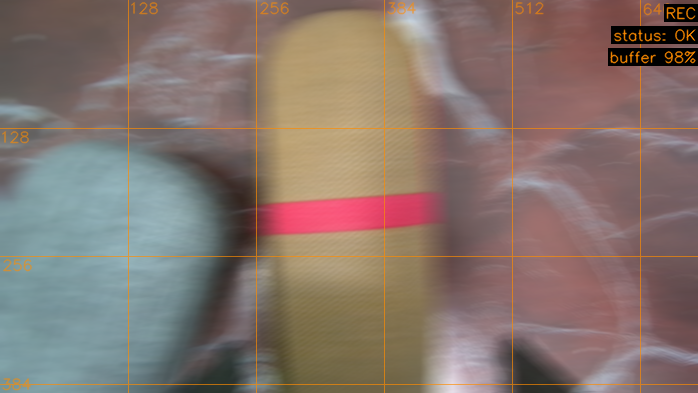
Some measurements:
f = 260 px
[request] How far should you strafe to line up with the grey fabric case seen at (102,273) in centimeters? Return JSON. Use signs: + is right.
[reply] {"right_cm": -7.8}
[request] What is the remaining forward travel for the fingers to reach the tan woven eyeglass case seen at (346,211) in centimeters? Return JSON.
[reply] {"value_cm": 0.8}
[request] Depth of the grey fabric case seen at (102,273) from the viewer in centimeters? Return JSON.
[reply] {"value_cm": 7.5}
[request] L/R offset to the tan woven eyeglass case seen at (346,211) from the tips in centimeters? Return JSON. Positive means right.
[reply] {"right_cm": -0.9}
